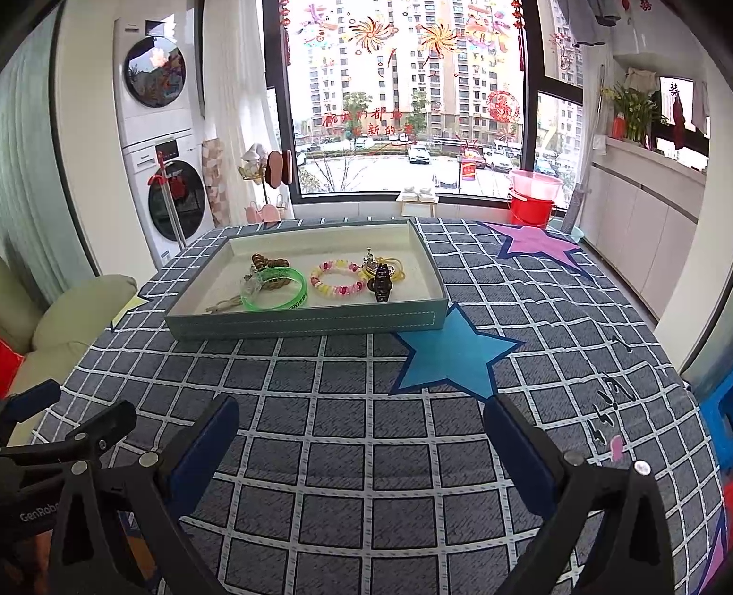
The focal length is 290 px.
Pixel 267,413 — depth? -> about 0.199 m
please estimate depth for pixel 408,478 -> about 0.155 m
Please tell me the depth of pixel 127,280 as seen from the camera. -> about 0.545 m
